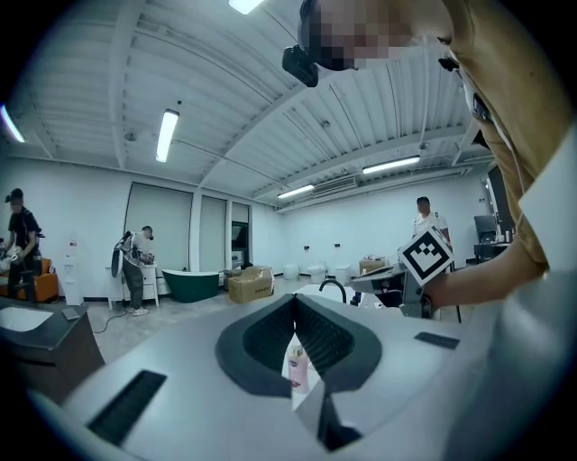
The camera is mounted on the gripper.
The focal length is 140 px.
Q1. Which is further off, point x=240, y=159 or point x=231, y=246?
(A) point x=231, y=246 (B) point x=240, y=159
A1. A

Q2. Which is further off, point x=225, y=245 or point x=238, y=148?
(A) point x=225, y=245 (B) point x=238, y=148
A2. A

Q3. Which is further off, point x=368, y=211 or point x=349, y=158?
(A) point x=368, y=211 (B) point x=349, y=158
A3. A

Q4. Quick one: depth of point x=195, y=154?
(A) 11.1 ft (B) 4.0 ft (C) 18.5 ft (D) 6.6 ft
A4. D

